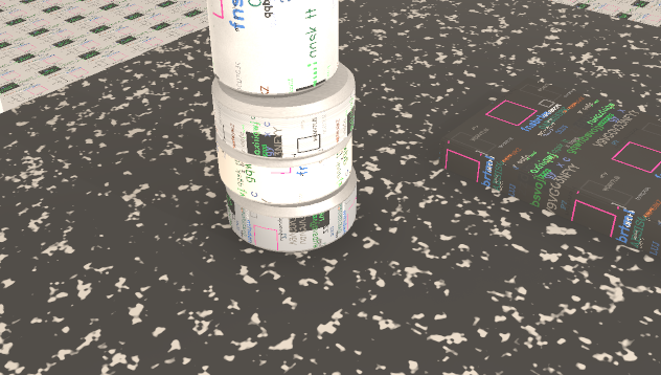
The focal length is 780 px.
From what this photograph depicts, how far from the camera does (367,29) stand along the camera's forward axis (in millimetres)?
781

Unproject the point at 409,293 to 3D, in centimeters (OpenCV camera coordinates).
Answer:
(4.6, 6.2, 46.1)

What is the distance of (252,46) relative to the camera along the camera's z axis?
1.373 ft

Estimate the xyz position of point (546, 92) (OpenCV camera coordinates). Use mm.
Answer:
(168, -74, 618)

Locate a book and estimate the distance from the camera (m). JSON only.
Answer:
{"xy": [603, 169], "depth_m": 0.527}

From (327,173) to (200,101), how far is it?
23.0cm

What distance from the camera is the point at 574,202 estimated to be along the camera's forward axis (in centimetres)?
51.1

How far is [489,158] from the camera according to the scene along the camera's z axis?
0.541 metres

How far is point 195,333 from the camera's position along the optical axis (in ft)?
1.424

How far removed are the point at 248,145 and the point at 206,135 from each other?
0.578 feet

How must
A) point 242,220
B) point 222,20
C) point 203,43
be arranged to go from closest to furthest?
point 222,20 → point 242,220 → point 203,43

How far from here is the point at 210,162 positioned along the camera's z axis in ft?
1.902

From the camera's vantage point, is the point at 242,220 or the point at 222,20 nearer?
the point at 222,20

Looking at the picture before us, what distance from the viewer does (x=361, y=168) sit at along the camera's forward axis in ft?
1.878

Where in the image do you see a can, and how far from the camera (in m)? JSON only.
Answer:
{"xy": [287, 119], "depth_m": 0.431}

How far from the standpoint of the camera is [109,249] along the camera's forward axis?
1.625 ft

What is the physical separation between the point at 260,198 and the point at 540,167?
0.193 metres

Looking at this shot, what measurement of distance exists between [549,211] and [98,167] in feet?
1.057
